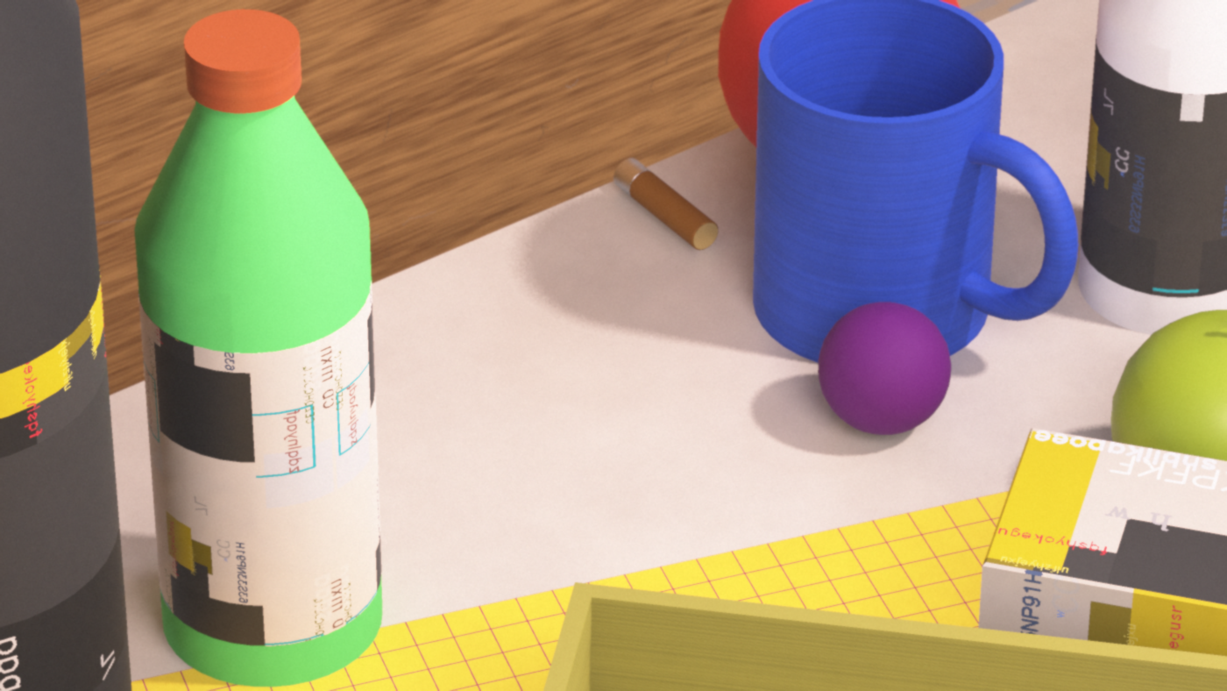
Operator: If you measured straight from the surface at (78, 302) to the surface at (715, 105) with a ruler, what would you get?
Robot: Looks like 74 cm.
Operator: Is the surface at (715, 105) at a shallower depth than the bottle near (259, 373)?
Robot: No.
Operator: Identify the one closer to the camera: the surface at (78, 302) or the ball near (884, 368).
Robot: The surface at (78, 302) is closer.
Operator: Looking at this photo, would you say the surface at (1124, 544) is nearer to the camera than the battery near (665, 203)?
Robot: Yes.
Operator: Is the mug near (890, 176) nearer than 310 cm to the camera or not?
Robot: Yes.
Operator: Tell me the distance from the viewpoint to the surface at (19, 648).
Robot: Roughly 119 cm.
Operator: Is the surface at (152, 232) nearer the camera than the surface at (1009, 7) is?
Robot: Yes.
